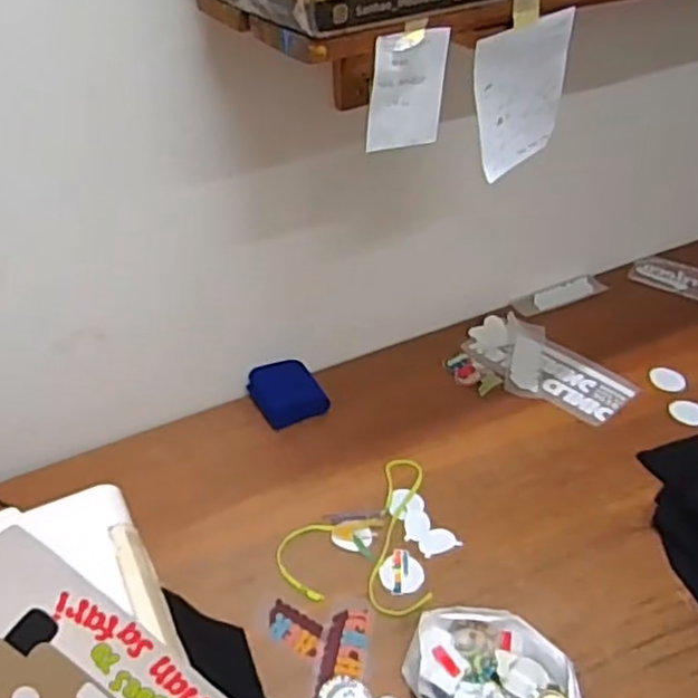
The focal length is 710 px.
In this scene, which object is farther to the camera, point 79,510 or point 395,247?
point 395,247

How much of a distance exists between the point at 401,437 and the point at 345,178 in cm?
42.3

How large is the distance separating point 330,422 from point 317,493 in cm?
15.1

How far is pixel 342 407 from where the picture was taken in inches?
47.66

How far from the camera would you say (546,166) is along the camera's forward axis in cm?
142.6

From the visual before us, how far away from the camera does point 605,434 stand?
1178 millimetres

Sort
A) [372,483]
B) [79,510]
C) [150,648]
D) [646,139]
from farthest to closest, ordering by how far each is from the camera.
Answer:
1. [646,139]
2. [372,483]
3. [79,510]
4. [150,648]

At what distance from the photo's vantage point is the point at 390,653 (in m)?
0.871

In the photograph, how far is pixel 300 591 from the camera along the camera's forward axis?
3.100 feet

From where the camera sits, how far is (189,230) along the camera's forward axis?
3.606 feet

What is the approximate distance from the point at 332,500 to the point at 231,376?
297 mm

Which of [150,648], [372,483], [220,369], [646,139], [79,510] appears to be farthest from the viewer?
[646,139]

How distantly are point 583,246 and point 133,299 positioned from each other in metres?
0.938

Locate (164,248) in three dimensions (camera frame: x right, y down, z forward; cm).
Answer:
(-29.1, -15.6, 109.3)

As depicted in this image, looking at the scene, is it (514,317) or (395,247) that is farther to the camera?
(514,317)

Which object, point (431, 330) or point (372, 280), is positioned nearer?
point (372, 280)

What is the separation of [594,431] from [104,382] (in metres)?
0.794

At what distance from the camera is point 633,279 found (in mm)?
1531

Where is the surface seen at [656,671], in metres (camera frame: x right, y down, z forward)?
(0.360, 0.384, 0.876)

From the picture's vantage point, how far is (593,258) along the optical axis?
1548 millimetres

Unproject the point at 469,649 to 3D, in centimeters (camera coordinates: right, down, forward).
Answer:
(14.3, 36.4, 87.0)

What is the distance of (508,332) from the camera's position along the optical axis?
1373 mm

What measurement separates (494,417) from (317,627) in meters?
0.472
